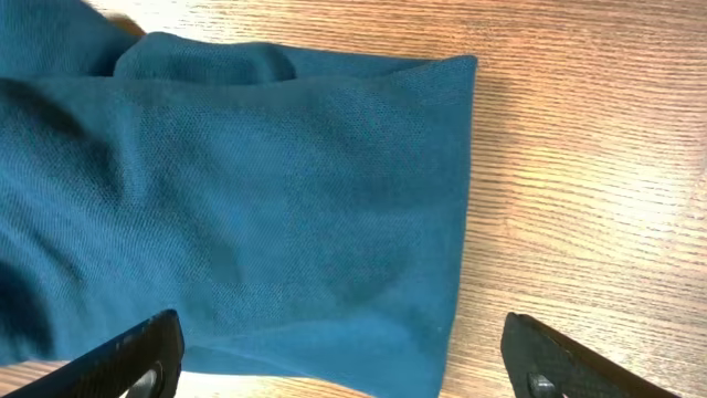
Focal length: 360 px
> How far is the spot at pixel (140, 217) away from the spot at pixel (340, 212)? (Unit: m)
~0.088 meters
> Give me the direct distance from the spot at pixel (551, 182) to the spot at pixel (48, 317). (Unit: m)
~0.268 meters
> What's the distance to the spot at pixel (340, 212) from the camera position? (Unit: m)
~0.153 meters
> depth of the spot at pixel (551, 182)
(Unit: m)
~0.167 meters
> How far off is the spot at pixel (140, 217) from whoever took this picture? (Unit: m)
~0.156 meters
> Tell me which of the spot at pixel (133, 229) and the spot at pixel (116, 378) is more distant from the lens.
the spot at pixel (133, 229)
